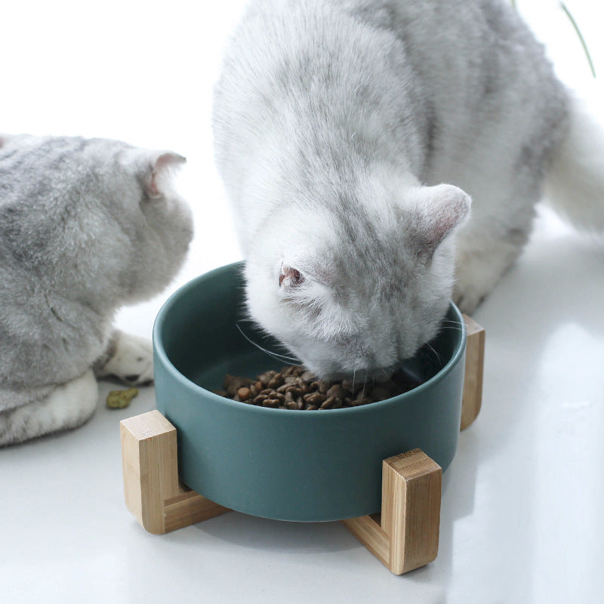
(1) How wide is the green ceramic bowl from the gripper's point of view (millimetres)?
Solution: 149 mm
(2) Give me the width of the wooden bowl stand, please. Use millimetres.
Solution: 155 mm
